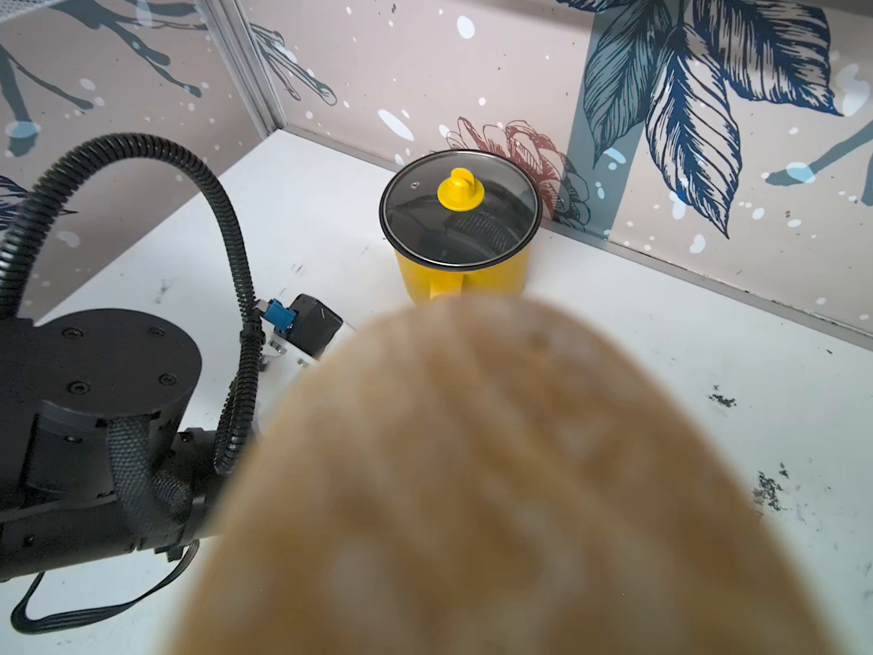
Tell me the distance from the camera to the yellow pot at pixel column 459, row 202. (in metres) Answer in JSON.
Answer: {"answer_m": 0.402}
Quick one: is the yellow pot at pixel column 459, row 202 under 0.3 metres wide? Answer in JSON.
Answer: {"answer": true}
